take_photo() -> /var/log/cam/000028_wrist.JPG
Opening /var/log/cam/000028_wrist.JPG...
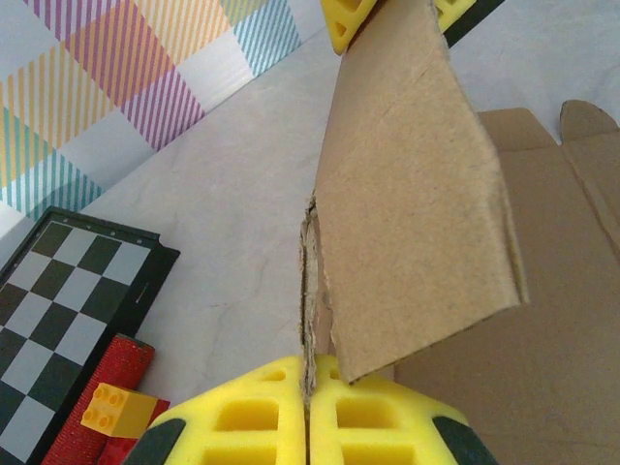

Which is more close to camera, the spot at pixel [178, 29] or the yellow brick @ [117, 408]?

The yellow brick @ [117, 408].

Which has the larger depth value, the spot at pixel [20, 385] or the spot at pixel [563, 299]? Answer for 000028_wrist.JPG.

The spot at pixel [20, 385].

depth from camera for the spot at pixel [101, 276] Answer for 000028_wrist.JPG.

38.1 cm.

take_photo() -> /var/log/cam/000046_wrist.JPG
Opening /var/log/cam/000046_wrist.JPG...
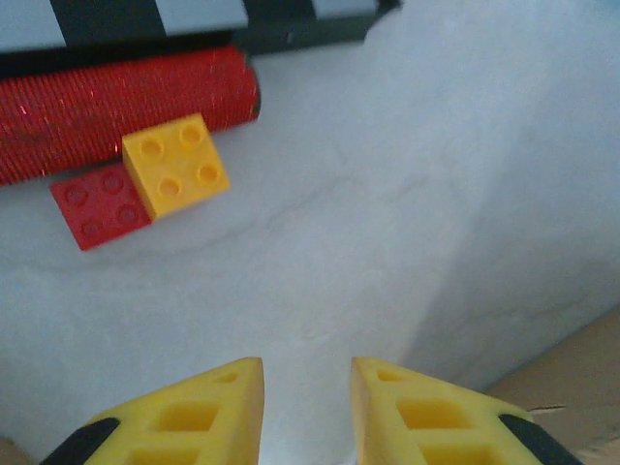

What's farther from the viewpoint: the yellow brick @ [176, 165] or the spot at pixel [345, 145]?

The spot at pixel [345, 145].

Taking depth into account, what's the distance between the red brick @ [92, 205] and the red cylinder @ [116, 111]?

4.3 cm.

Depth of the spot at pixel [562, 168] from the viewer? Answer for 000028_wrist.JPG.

35.0 cm.

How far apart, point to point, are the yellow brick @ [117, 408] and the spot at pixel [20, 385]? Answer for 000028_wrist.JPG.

12.6 cm.

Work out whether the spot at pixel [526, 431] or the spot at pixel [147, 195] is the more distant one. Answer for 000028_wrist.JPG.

The spot at pixel [147, 195].

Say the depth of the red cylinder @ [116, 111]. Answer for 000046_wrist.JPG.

15.7 cm.

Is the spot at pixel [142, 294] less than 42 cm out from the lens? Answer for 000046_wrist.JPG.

Yep.

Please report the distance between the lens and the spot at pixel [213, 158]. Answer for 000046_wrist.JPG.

15.4 cm.

